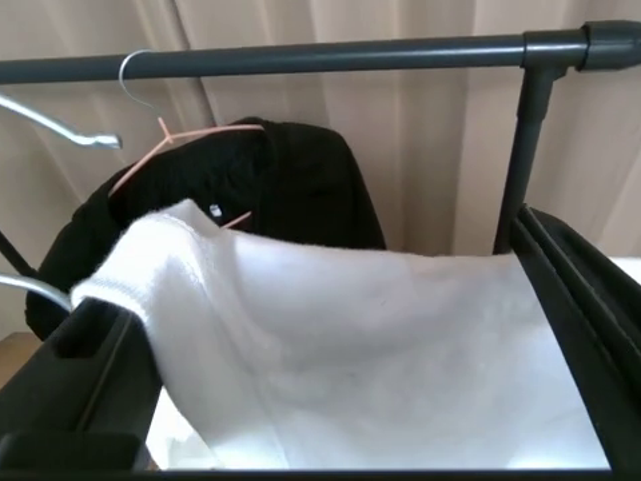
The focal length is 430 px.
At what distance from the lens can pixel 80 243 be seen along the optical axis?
45.6 cm

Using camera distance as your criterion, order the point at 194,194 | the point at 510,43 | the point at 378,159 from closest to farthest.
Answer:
the point at 510,43 → the point at 194,194 → the point at 378,159

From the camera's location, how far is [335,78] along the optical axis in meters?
0.616

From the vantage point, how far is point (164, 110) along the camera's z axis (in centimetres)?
67.6

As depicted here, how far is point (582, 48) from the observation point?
31.1 centimetres

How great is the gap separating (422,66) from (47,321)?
0.459m

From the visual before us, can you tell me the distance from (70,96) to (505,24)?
65.5 cm

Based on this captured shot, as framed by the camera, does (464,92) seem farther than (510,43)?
Yes

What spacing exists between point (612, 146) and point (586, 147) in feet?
0.102

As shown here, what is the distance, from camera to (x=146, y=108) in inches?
26.82

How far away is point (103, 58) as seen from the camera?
0.432 metres

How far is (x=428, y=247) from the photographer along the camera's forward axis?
85.8 cm

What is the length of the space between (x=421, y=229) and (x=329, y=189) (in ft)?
1.003

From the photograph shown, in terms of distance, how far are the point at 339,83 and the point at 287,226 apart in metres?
0.224

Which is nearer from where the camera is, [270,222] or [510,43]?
[510,43]

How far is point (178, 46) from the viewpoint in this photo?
61.0 centimetres

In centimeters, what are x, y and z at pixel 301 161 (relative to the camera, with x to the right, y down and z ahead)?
(-2.4, -10.3, 55.5)

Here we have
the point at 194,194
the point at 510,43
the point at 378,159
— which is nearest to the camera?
the point at 510,43

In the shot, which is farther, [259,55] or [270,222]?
[270,222]

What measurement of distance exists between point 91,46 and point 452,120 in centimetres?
54.3

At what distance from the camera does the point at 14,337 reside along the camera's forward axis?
147.9 cm

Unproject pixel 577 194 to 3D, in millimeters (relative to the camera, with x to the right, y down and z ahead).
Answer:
(402, -72, 659)

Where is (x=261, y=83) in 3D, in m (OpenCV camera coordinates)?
(-0.087, -0.231, 0.632)
